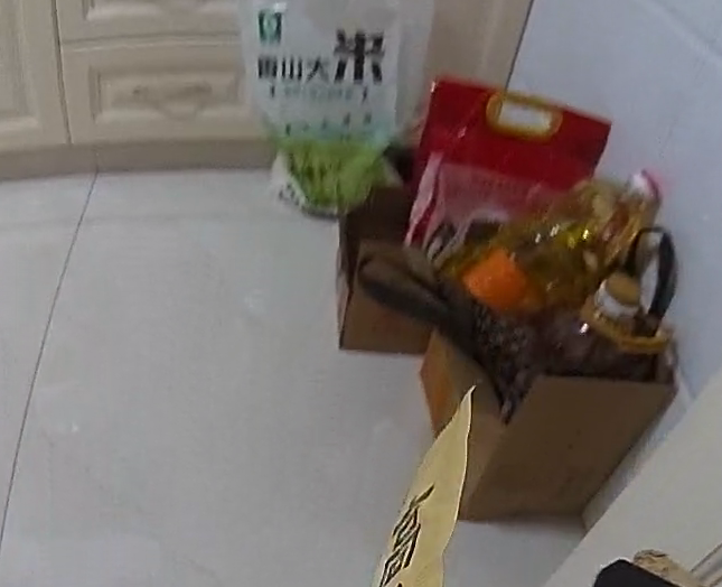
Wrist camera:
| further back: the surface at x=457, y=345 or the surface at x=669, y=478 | the surface at x=457, y=345 |
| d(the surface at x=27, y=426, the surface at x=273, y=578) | 43.7 centimeters |
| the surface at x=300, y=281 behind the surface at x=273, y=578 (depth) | 37.9 centimeters |
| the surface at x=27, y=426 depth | 95.8 centimeters |
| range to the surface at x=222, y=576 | 83.6 centimeters |
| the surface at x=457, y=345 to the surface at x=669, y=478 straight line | 32.6 centimeters |
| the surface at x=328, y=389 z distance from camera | 106.9 centimeters |
